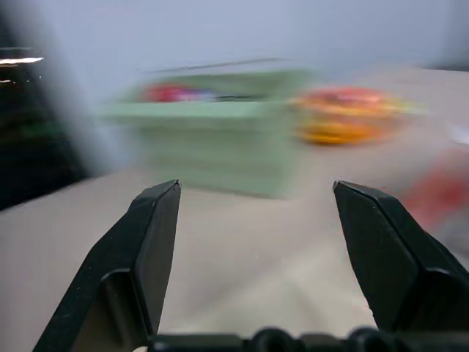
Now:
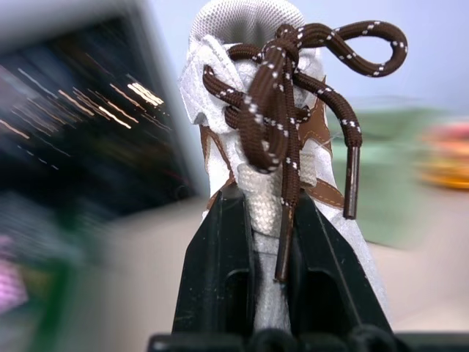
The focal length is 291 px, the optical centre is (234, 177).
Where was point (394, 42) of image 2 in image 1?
moved
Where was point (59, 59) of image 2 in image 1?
out of view
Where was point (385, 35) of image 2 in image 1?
moved
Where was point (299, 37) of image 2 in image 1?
moved
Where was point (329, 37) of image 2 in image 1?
moved
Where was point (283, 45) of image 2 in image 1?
moved
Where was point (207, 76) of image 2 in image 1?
moved
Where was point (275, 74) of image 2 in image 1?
moved
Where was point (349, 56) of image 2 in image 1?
moved
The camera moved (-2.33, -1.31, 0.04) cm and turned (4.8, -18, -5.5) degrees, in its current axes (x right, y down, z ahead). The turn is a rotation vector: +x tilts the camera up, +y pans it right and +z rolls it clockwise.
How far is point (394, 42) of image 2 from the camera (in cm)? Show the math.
Match in image 1: it moved, so can't triangulate
Depth ~ 8.3 cm
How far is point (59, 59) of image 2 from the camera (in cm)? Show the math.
Match in image 1: out of view, so can't triangulate
Depth ~ 81.6 cm
